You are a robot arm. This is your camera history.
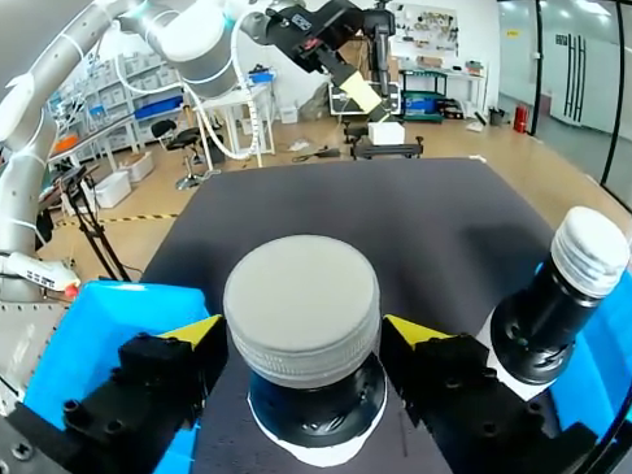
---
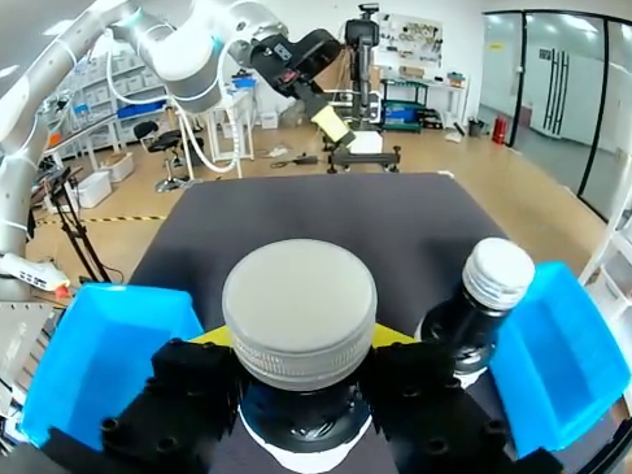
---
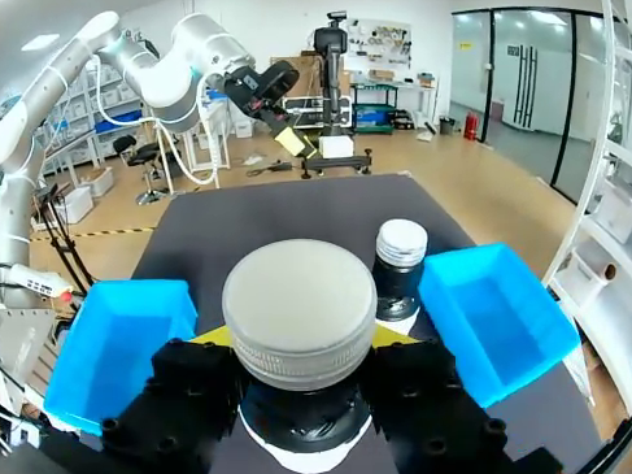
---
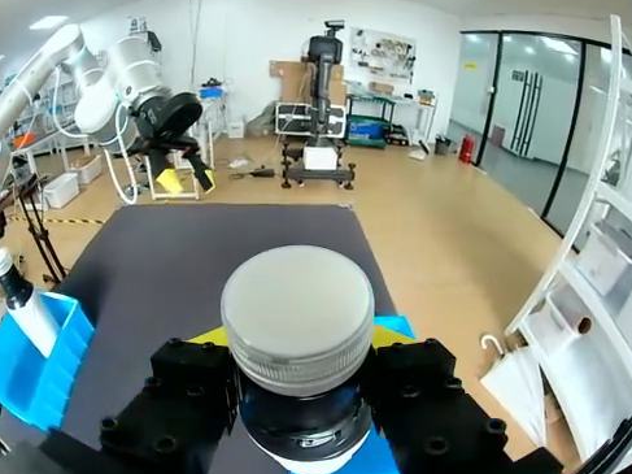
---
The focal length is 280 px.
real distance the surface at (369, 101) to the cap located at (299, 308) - 4387 millimetres
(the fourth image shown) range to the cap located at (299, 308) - 77 millimetres
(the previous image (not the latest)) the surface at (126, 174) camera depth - 2822 millimetres
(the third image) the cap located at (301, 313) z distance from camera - 82 millimetres
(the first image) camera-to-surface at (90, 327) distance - 224 millimetres
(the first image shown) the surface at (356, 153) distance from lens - 2348 millimetres
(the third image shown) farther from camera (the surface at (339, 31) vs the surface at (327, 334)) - The surface at (339, 31)
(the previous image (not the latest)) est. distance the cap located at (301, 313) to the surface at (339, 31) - 2670 millimetres
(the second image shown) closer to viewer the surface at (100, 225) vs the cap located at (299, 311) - The cap located at (299, 311)
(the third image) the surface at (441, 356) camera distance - 88 millimetres
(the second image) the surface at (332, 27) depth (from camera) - 3177 millimetres
